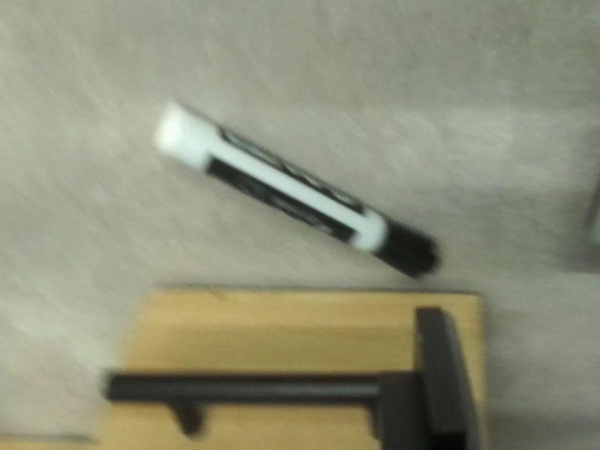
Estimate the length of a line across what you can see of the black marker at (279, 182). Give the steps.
Physical size ≈ 12.2 cm
Opposite edges: (159, 123), (438, 262)
Apparent size = √((438 - 159)² + (262 - 123)²) = 312 px
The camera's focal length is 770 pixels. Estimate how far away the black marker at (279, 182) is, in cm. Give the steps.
Depth = focal length · physical size / apparent size = 770 · 12.2 / 312 = 30.1 cm
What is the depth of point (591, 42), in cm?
25.9
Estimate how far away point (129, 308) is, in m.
0.379
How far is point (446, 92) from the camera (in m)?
0.277
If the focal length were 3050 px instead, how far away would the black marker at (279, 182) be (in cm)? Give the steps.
Depth = focal length · physical size / apparent size = 3050 · 12.2 / 312 = 119.3 cm
